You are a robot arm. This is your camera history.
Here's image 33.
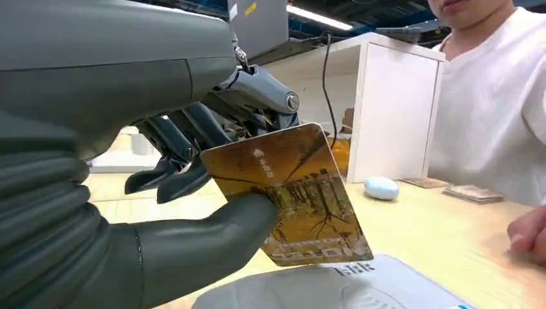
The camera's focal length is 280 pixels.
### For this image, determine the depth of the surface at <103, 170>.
Somewhere near 0.448m.

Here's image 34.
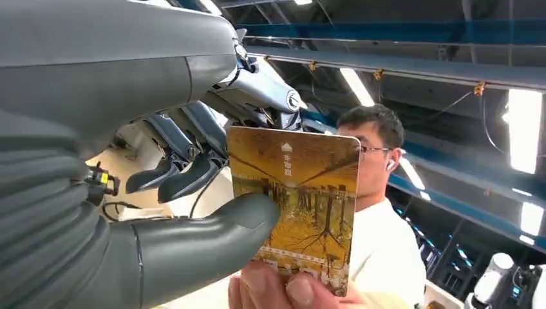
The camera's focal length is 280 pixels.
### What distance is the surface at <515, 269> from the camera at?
Approximately 1.408m.

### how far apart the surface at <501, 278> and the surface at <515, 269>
I'd say 0.086m.

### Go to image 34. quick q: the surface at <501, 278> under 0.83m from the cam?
No.

